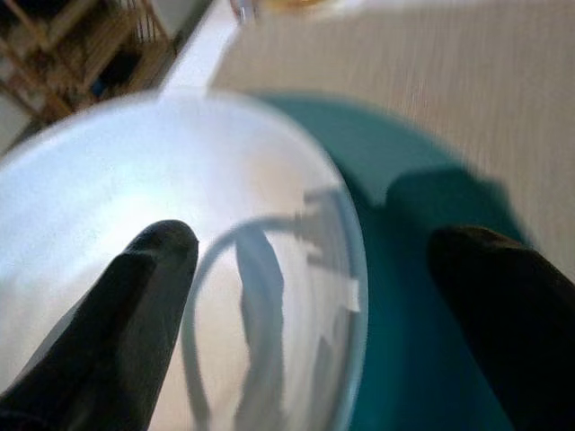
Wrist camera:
[request] Given the bowl at [109, 179] and the surface at [481, 230], return the one closer to the camera.
[reply] Weighing the bowl at [109, 179] against the surface at [481, 230] for camera distance, the nearer is the surface at [481, 230].
[request] How far off is the surface at [416, 76] from the bowl at [109, 179]?
[reply] Going straight from the bowl at [109, 179] to the surface at [416, 76] covers 18.0 cm.
[request] How far away from the viewer does the surface at [81, 131] sit?
[reply] From the viewpoint of this photo, the surface at [81, 131] is 14.1 cm away.
[request] How far away does the surface at [442, 265] sit from the point where this was shot?
[reply] The image puts the surface at [442, 265] at a depth of 9.6 cm.
[request] How far is the surface at [353, 34] from where the picture was taken?
[reply] Relative to the camera, the surface at [353, 34] sits at a depth of 26.4 cm.
[request] Could you work out the distance between the surface at [353, 34] and the surface at [81, 131]?
[reply] The distance from the surface at [353, 34] to the surface at [81, 131] is 20.3 cm.
